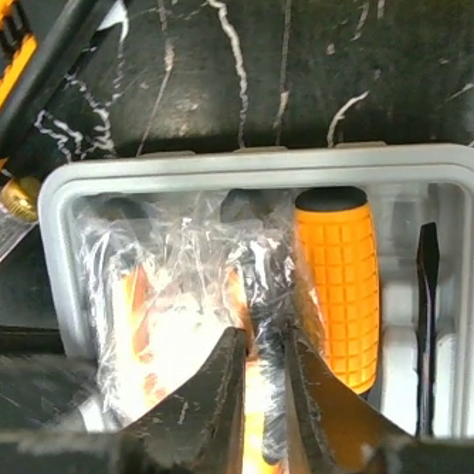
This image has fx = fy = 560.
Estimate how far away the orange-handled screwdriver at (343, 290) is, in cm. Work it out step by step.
True size ≈ 1.9 cm
Edges: (307, 292), (378, 289)
Size in pixels = √((378 - 307)² + (292 - 289)²) = 71 px
Distance from the camera = focal length × true size / size in pixels = 560 × 1.9 / 71 = 15.0 cm
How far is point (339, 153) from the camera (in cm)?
12.8
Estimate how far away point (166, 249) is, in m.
0.148
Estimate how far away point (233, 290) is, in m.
0.146
